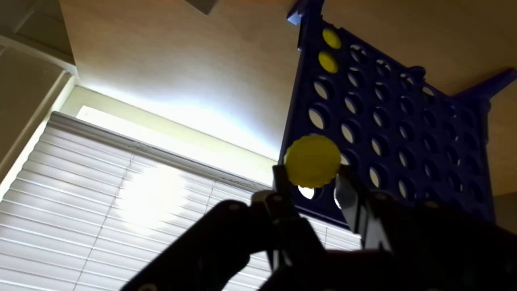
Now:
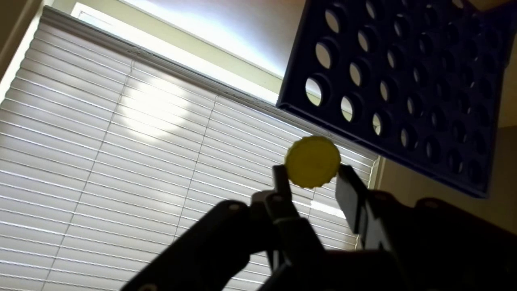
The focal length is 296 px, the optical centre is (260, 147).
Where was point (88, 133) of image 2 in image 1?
[83, 230]
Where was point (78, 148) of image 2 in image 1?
[70, 247]
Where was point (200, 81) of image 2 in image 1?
[197, 169]
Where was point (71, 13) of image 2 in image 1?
[76, 115]
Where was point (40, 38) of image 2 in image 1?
[44, 140]
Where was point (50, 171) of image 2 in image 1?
[38, 276]
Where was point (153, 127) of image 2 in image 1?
[150, 219]
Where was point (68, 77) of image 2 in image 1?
[67, 175]
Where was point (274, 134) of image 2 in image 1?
hidden
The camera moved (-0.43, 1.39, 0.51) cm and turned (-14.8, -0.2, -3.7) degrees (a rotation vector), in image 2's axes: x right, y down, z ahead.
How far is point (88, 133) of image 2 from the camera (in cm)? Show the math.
Same point in image 1: (83, 230)
Lens distortion: small
With the camera's turn undone = (83, 230) rotated by (14.8, 0.2, 3.7) degrees = (88, 140)
Disparity in y = 140 - 133 = 7 px, too small to triangulate
Depth ~ 58.0 cm
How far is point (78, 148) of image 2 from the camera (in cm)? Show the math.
Same point in image 1: (70, 247)
Lens distortion: small
With the camera's turn undone = (70, 247) rotated by (14.8, 0.2, 3.7) degrees = (77, 155)
Disparity in y = 155 - 148 = 7 px, too small to triangulate
Depth ~ 57.1 cm
